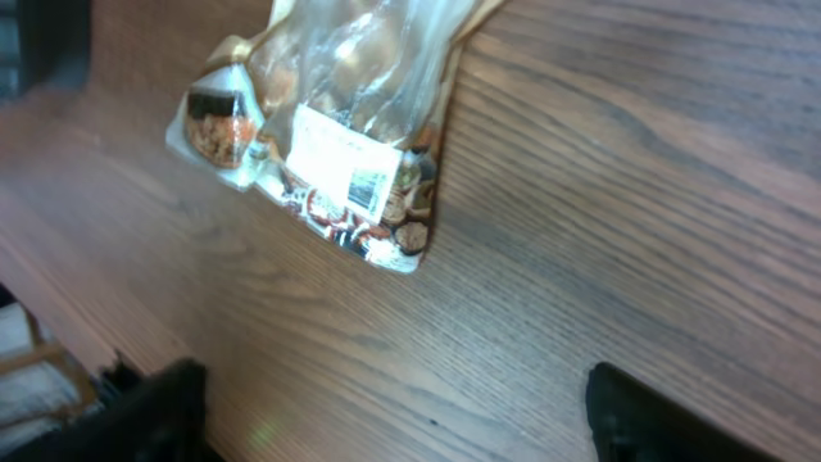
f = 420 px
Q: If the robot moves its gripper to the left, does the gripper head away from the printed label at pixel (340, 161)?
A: No
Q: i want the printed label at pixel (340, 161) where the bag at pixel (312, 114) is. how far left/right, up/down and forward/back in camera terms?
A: 0.011 m left, 0.019 m up and 0.003 m back
